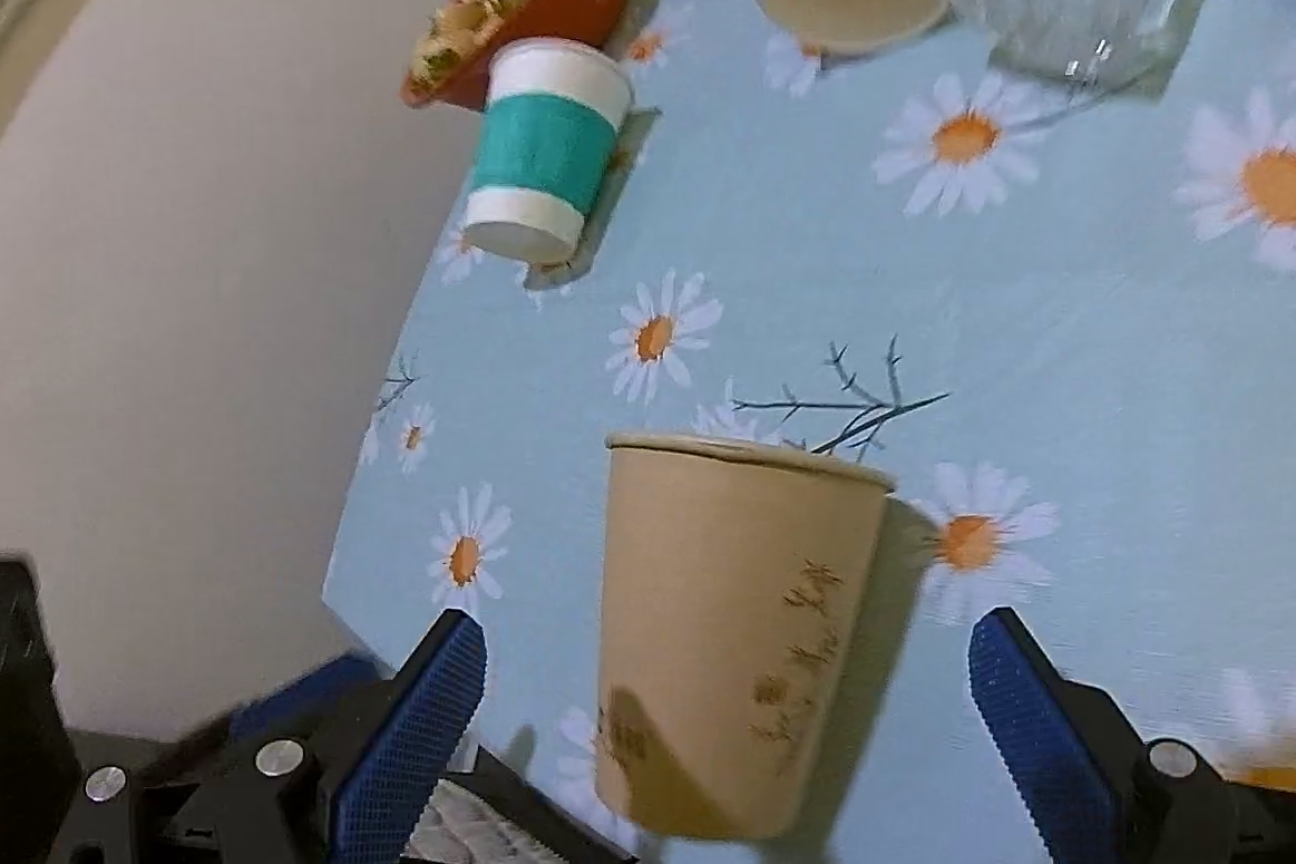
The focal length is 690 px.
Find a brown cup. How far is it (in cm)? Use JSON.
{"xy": [739, 552], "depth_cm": 13.4}
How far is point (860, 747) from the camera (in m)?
0.161
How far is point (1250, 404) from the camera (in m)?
0.126
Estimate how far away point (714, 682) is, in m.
0.134
